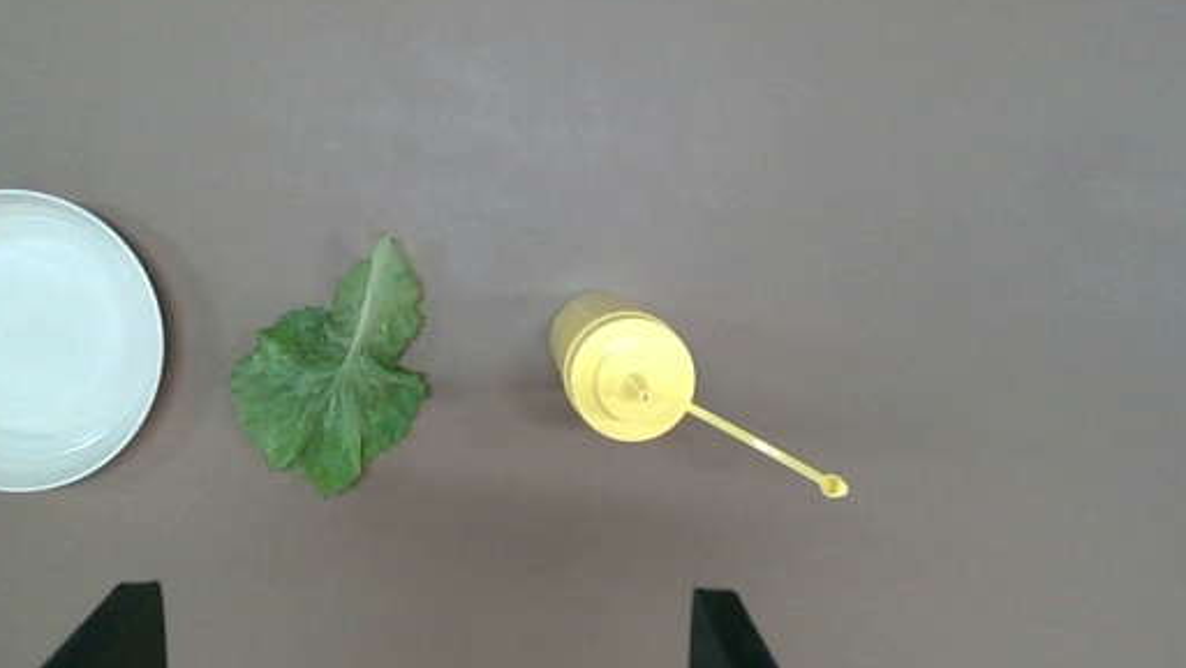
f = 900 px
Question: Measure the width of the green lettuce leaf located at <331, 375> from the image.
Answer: Around 14.1 cm.

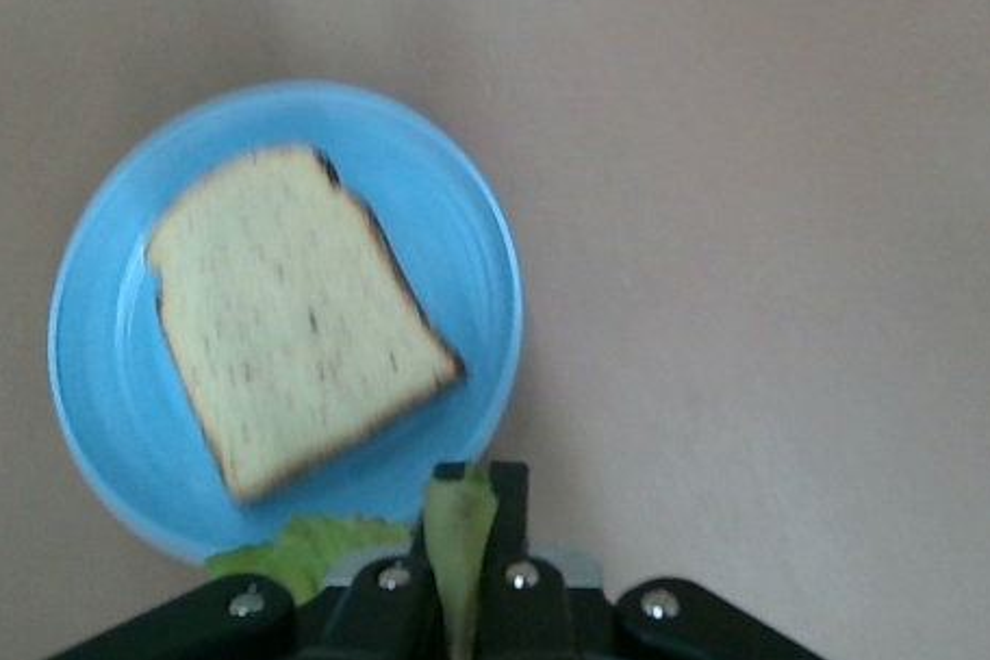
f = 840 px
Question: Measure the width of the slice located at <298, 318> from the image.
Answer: Around 10.0 cm.

